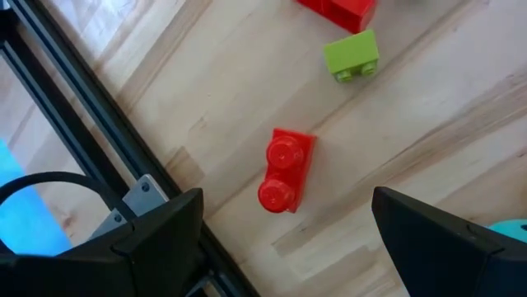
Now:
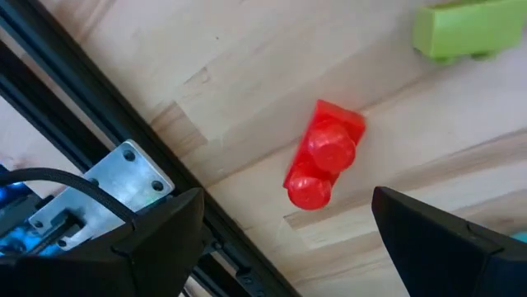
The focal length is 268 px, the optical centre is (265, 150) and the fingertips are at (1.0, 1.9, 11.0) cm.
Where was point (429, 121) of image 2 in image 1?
[366, 131]
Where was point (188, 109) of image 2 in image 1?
[192, 150]
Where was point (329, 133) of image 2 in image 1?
[279, 138]
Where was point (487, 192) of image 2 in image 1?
[439, 190]
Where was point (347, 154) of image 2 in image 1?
[296, 155]
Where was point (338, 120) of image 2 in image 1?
[288, 134]
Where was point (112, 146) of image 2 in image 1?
[134, 184]
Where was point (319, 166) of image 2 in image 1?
[274, 164]
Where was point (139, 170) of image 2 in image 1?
[152, 198]
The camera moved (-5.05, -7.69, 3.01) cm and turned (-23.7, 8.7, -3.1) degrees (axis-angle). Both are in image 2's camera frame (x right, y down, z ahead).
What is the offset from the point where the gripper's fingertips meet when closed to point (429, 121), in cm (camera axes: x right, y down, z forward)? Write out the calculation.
Same point in image 1: (366, 131)
Lens distortion: small
Without the rotation = (366, 131) rotated by (23.7, -8.7, 3.1) degrees = (334, 18)
Shift in y = 18 - 121 = -103 px
Pixels from centre = 18 - 150 = -132 px
Depth = (focal length * move down - pixels from centre * move ahead) / shift = (268 * (-7.69) - (-132) * 3.01) / (-103) = (-2060.92 - (-397.32)) / (-103) = -1663.6 / (-103) = 16.2 cm
Right of the camera ~ 10.1 cm
Down from the camera ~ -1.8 cm
Offset = (right, down, depth) - fingertips = (10.1, -1.8, 16.2) - (1.0, 1.9, 11.0) = (9.1, -3.7, 5.2) cm
Between the fingers? no
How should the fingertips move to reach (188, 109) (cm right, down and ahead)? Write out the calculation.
Same point in image 1: (192, 150)
Lens distortion: small
Without the rotation = (192, 150) rotated by (23.7, -8.7, 3.1) degrees = (139, 22)
Shift in y = 22 - 109 = -87 px
Pixels from centre = 22 - 150 = -128 px
Depth = (focal length * move down - pixels from centre * move ahead) / shift = (268 * (-7.69) - (-128) * 3.01) / (-87) = (-2060.92 - (-385.28)) / (-87) = -1675.64 / (-87) = 19.3 cm
Right of the camera = (x - centre x) * depth / focal length = (188 - 265) * 19.3 / 268 = -5.5 cm
Down from the camera = (y - centre y) * depth / focal length = (109 - 150) * 19.3 / 268 = -3.0 cm
Offset = (right, down, depth) - fingertips = (-5.5, -3.0, 19.3) - (1.0, 1.9, 11.0) = (-6.5, -4.9, 8.3) cm
Between the fingers? no
